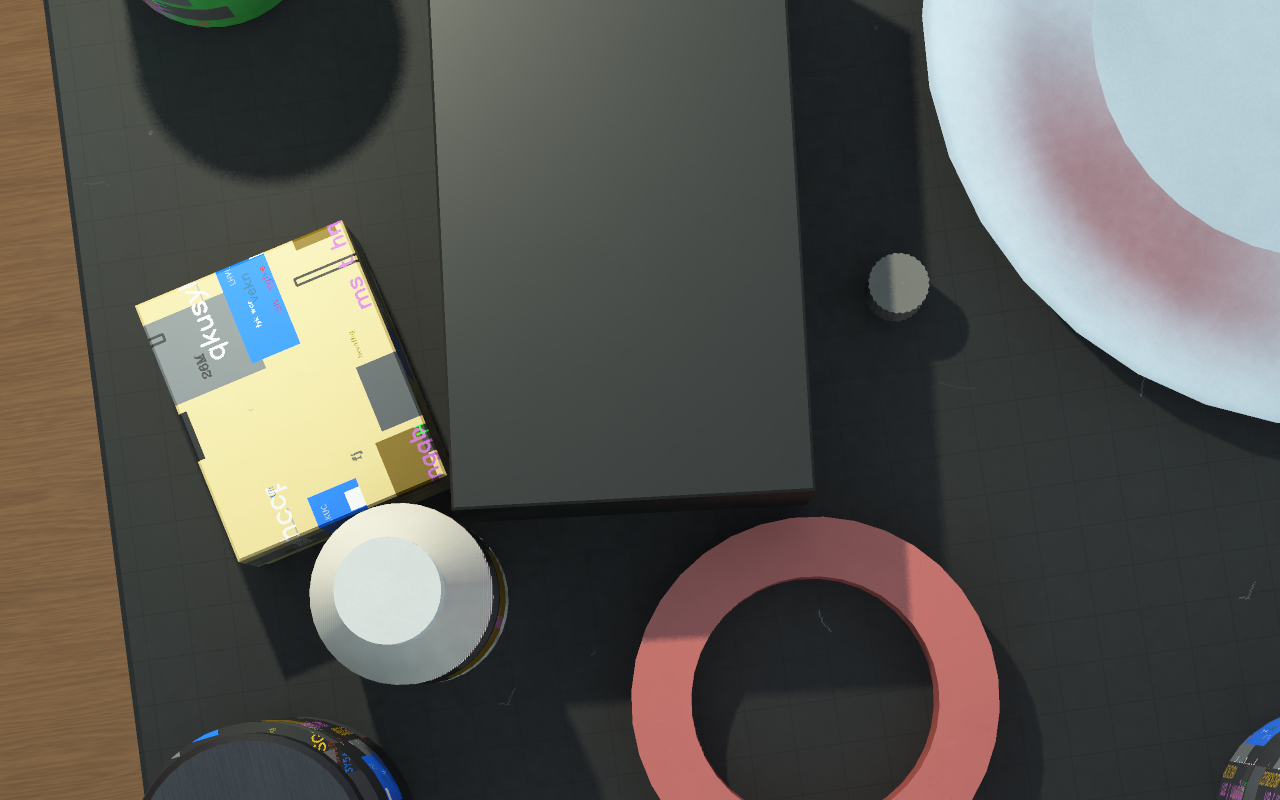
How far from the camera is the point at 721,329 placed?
908mm

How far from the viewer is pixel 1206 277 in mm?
974

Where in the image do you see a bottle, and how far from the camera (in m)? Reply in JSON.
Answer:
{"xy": [408, 596], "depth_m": 0.862}

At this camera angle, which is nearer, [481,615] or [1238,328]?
[481,615]

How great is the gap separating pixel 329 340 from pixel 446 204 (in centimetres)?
6.0

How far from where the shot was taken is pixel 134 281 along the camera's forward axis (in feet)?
3.249

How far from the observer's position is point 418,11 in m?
0.996

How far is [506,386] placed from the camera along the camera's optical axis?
0.908 metres

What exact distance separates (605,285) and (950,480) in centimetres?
14.1

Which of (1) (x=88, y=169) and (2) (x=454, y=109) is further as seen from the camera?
(1) (x=88, y=169)

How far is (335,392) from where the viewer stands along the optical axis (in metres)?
0.937

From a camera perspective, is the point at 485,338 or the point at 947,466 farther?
the point at 947,466

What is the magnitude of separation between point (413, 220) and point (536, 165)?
0.289 feet

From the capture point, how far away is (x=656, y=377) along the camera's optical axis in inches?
35.72

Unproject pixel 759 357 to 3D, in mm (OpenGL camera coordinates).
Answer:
(35, 12, -907)

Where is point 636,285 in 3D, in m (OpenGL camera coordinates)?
(-0.001, 0.034, -0.910)

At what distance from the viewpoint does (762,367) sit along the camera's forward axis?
907 mm

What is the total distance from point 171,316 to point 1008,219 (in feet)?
0.852

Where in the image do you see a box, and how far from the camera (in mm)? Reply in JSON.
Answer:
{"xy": [295, 394], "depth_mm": 937}
